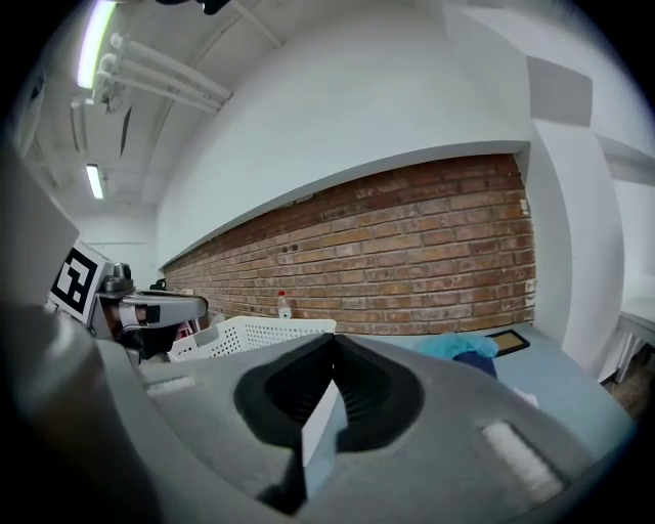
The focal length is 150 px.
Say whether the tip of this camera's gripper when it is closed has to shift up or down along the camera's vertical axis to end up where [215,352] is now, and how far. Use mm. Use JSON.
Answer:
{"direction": "down", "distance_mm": 217}

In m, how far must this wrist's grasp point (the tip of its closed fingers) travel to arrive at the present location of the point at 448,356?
0.47

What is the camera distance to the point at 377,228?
23.84 inches

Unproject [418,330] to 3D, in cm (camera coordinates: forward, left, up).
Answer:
(54.9, -35.6, -29.1)

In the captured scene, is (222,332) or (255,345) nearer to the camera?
(222,332)

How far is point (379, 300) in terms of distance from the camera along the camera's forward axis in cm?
61.7

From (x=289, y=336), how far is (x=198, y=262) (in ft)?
5.67

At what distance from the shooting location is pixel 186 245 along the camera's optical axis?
4.102ft

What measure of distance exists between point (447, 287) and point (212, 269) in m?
1.73

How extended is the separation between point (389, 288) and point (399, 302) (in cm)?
7.2

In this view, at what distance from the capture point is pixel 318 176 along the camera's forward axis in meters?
0.55

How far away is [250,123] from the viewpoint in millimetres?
731

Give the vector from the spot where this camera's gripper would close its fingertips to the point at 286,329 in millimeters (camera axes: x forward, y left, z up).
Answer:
(288, 115, -141)

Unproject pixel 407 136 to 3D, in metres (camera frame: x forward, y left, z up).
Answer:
(0.399, -0.253, 0.400)

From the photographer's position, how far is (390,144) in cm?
42.7

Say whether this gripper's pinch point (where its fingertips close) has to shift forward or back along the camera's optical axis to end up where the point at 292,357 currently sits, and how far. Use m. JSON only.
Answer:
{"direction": "back", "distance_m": 0.034}

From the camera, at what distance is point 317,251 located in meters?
0.73

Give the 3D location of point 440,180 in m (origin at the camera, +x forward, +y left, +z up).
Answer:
(0.482, -0.419, 0.297)

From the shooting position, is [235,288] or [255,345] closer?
[255,345]

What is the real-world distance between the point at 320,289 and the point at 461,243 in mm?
625

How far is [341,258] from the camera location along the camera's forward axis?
2.236ft

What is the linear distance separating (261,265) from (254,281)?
14.1cm

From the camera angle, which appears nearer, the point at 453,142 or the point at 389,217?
the point at 453,142

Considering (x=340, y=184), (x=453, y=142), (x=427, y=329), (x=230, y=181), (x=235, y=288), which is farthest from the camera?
(x=235, y=288)

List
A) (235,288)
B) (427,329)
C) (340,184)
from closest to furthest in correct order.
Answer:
1. (427,329)
2. (340,184)
3. (235,288)

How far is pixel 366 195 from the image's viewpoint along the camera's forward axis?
613 millimetres

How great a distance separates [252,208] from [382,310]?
78.8cm
